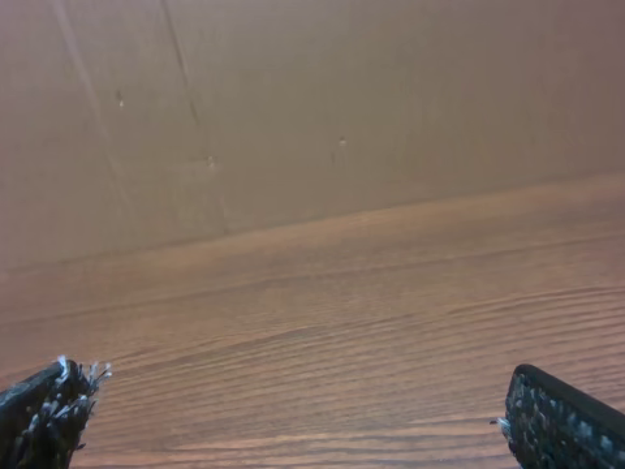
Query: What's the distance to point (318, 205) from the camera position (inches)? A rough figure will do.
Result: 25 inches
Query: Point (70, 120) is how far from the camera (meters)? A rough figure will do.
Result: 0.58 meters
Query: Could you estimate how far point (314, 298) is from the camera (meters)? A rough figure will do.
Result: 0.46 meters
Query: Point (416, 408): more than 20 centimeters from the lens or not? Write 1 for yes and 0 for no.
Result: 1
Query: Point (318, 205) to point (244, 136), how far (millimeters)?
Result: 146 millimeters
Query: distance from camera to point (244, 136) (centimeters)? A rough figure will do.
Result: 58 centimeters
